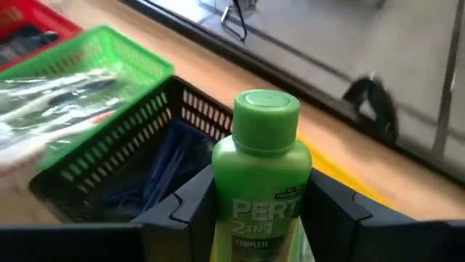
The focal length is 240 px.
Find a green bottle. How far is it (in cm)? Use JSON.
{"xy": [261, 156], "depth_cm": 7.6}
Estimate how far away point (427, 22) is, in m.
2.160
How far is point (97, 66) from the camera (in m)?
0.280
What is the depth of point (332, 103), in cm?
31.1
